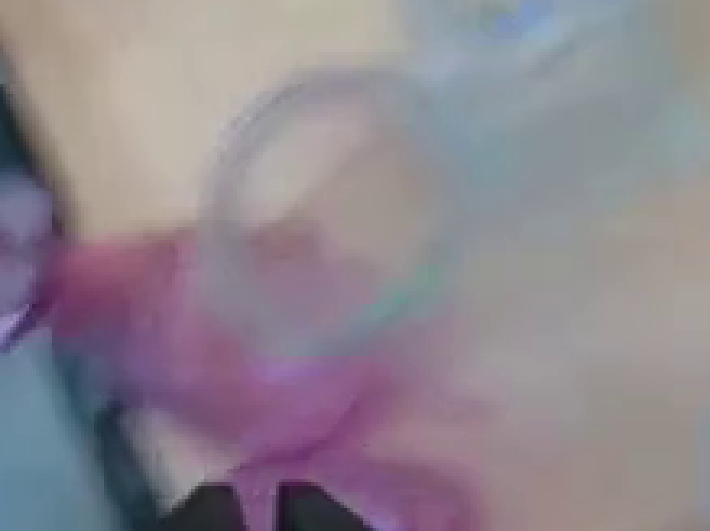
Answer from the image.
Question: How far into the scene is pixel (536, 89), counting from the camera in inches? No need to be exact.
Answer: From where the picture was taken, pixel (536, 89) is about 12 inches away.

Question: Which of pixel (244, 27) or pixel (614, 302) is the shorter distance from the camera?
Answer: Depth-wise, of pixel (244, 27) and pixel (614, 302), the nearer is pixel (614, 302).

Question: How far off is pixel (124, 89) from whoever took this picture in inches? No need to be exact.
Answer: The distance between the camera and pixel (124, 89) comes out to 22 inches.

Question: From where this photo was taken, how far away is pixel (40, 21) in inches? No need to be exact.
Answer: The distance from the camera to pixel (40, 21) is 23 inches.

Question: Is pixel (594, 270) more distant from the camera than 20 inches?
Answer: No

